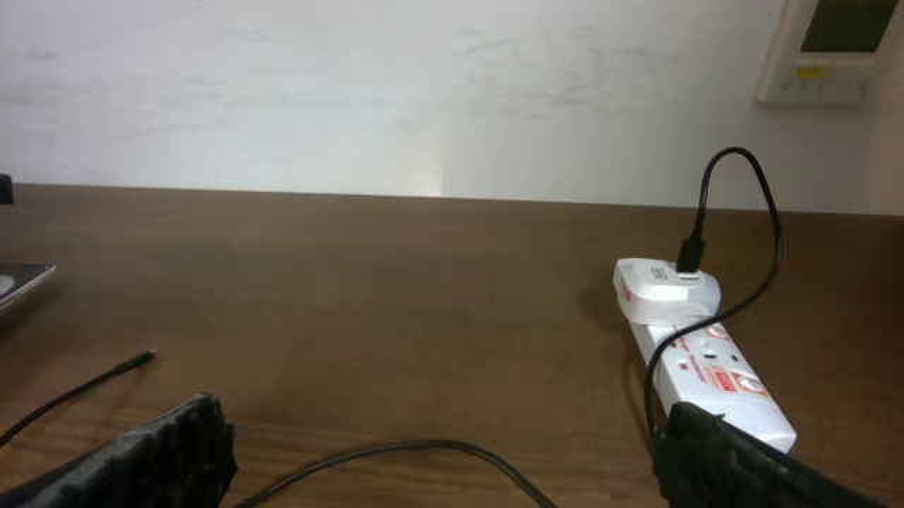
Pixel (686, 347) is 2.8 centimetres above the work surface.
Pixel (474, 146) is 7.5 centimetres above the work surface.
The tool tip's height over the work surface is 17.0 centimetres.
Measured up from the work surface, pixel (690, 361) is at 2.8 centimetres.
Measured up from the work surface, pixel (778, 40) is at 20.8 centimetres.
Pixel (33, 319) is 0.0 centimetres above the work surface.
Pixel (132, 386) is 0.0 centimetres above the work surface.
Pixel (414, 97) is 13.4 centimetres above the work surface.
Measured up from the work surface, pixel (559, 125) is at 10.5 centimetres.
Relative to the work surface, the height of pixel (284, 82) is 14.8 centimetres.
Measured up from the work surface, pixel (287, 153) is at 5.8 centimetres.
